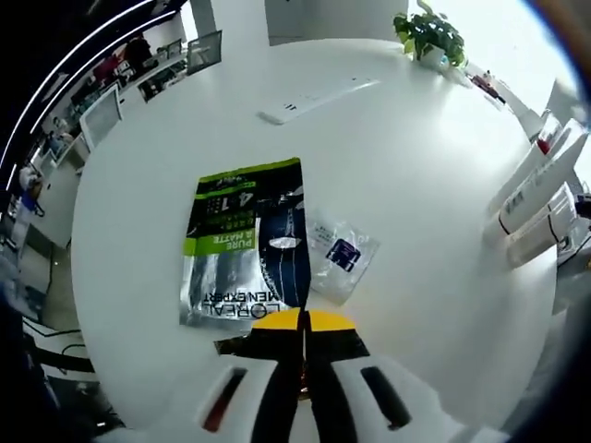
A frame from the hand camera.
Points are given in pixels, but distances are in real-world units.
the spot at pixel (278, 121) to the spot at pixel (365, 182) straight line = 15.2 cm
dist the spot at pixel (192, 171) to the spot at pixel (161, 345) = 20.1 cm
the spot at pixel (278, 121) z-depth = 24.7 cm
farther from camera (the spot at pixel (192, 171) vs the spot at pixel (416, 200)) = The spot at pixel (192, 171)
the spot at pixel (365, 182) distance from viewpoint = 18.7 cm
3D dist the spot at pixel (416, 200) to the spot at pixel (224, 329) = 21.2 cm
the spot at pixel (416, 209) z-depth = 16.8 cm
